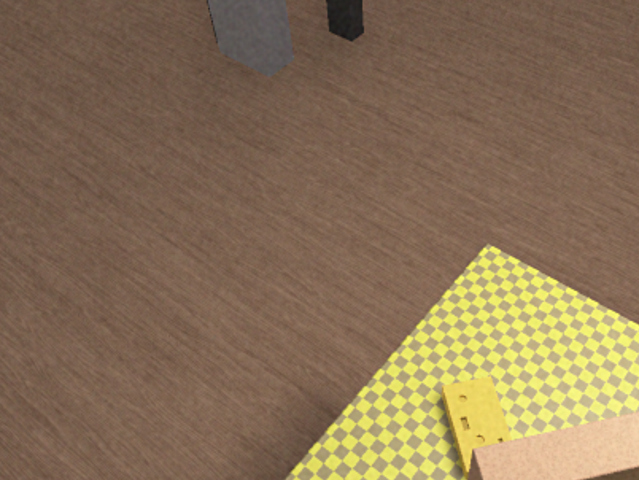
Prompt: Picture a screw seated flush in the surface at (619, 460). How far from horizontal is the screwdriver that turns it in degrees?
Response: 89°

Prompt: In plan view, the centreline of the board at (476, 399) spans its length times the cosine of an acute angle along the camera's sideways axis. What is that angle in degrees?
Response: 82°

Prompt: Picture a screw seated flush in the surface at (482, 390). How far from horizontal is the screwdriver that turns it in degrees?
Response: 90°

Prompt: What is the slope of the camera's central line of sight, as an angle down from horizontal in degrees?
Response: 50°

